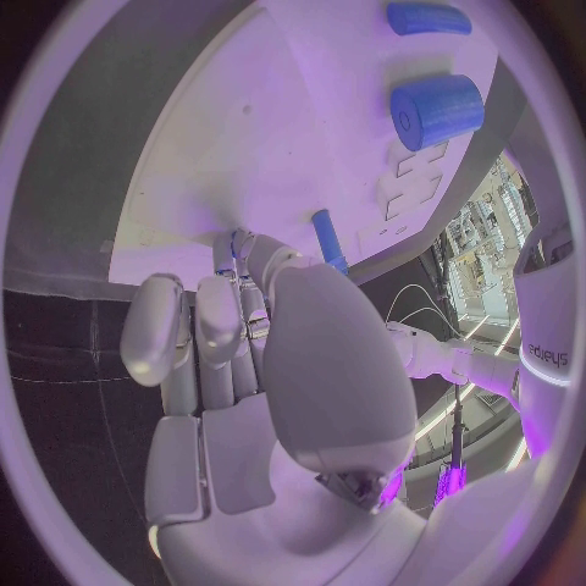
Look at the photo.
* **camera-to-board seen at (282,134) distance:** 80 mm.
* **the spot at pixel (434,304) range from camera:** 605 mm.
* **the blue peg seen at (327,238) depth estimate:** 134 mm.
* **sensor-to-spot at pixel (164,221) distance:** 103 mm.
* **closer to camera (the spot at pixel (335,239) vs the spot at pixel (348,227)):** The spot at pixel (335,239).
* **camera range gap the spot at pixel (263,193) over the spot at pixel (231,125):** 51 mm.
